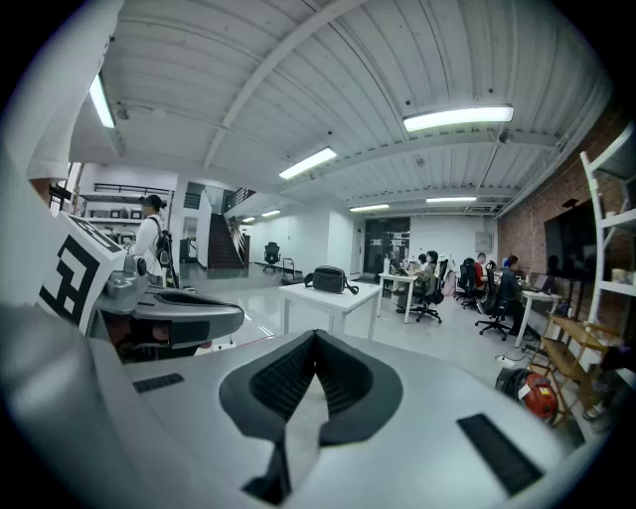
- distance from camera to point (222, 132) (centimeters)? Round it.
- It's roughly 149 centimeters from the lens.
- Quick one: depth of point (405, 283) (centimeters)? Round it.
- It's roughly 252 centimeters from the lens.
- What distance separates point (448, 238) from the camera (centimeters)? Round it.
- 370 centimeters.
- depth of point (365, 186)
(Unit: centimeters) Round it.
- 358 centimeters from the camera.
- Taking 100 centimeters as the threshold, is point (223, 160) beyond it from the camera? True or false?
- True
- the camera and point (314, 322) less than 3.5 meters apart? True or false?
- True
